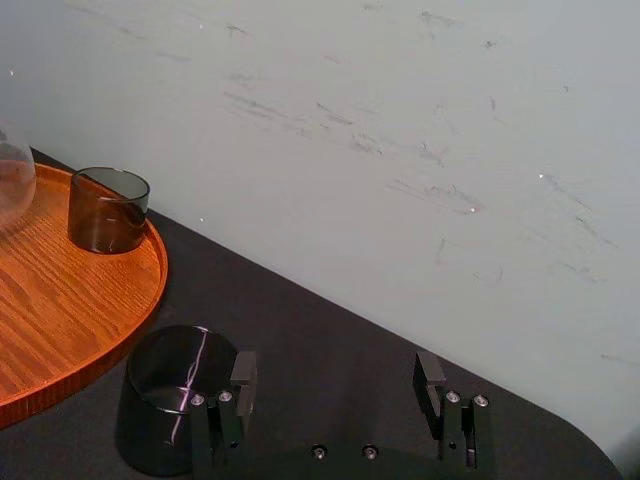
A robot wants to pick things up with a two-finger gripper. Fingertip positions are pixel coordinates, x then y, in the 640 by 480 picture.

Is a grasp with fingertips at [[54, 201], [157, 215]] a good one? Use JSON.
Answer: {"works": true}

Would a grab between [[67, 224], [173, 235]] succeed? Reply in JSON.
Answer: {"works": false, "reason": "slips"}

